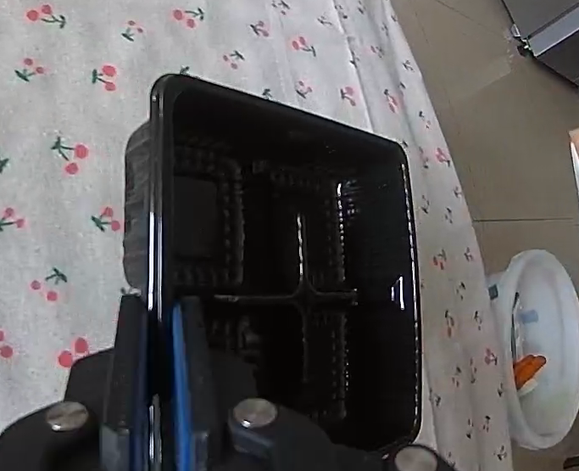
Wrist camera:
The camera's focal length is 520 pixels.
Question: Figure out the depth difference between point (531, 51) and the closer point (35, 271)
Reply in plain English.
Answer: Point (531, 51) sits 1348 millimetres further back.

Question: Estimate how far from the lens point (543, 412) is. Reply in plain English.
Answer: It's roughly 482 millimetres from the lens.

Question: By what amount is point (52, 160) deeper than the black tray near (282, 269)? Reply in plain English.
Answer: 32 millimetres behind.

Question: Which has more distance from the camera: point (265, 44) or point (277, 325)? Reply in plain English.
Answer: point (265, 44)

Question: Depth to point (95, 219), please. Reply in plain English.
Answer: It's 194 millimetres away.

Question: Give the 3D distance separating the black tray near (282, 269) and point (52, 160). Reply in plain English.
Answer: It's about 104 millimetres.

